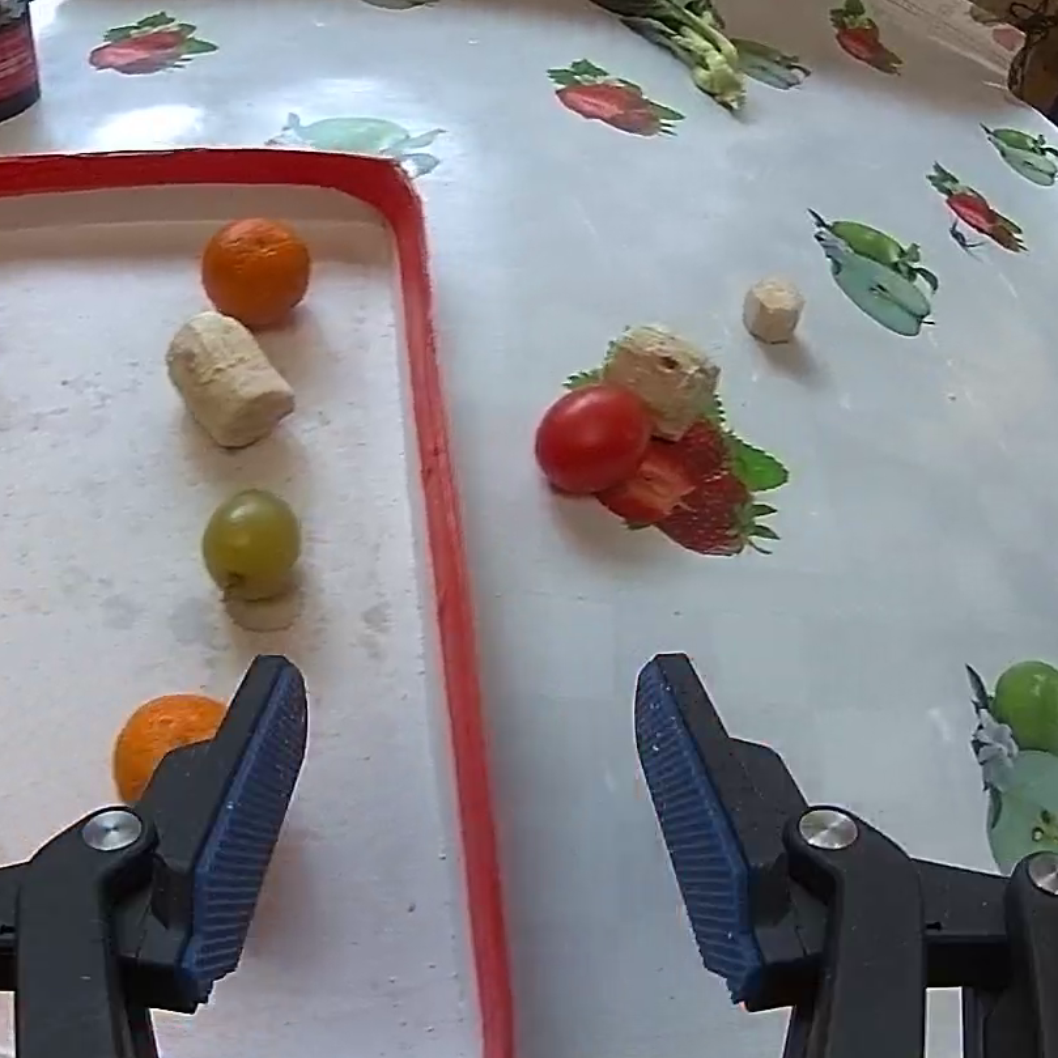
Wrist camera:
Turn the photo upside down with a half-turn. Is the red tomato at x=591, y=437 then to the left or right of the green tomato at x=250, y=536?
left
Keeping the green tomato at x=250, y=536 visible while masking the red tomato at x=591, y=437, from which side of the image should a card slide in: left or right?
right
